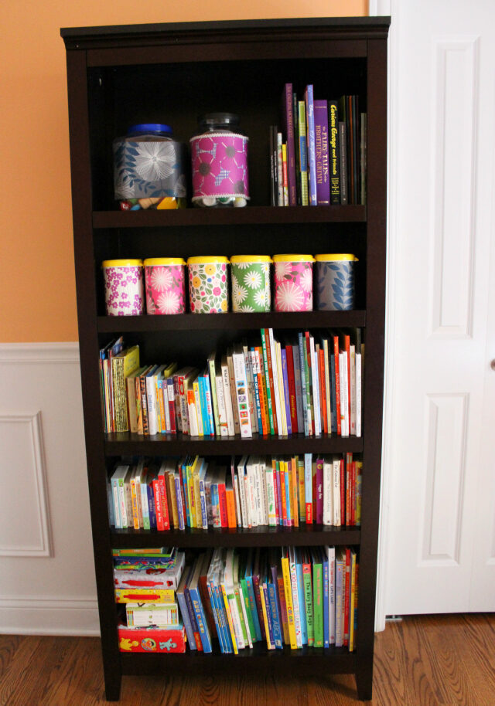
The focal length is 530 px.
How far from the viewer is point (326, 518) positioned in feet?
4.93

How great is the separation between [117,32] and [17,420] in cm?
125

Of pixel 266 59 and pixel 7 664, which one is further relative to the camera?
pixel 7 664

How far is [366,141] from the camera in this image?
4.34 feet

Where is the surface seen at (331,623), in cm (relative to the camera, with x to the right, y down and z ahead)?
(25, 80, 156)

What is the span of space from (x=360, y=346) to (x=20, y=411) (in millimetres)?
1180

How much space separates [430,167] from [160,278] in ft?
3.11

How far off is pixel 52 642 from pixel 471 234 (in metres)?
2.01

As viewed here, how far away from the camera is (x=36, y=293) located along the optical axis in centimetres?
177

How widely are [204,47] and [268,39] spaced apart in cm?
16

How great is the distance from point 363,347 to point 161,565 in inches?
33.9

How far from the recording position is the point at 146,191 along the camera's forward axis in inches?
54.8

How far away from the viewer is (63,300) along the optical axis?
1764 millimetres

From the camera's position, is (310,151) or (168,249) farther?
(168,249)

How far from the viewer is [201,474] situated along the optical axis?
59.7 inches

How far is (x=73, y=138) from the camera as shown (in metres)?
1.33

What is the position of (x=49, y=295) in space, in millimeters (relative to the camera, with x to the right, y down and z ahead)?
(-662, -193, 1766)

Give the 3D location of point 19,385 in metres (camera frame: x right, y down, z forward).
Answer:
(-0.78, 0.11, 1.81)

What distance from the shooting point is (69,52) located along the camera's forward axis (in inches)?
51.6

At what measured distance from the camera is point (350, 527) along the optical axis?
58.8 inches
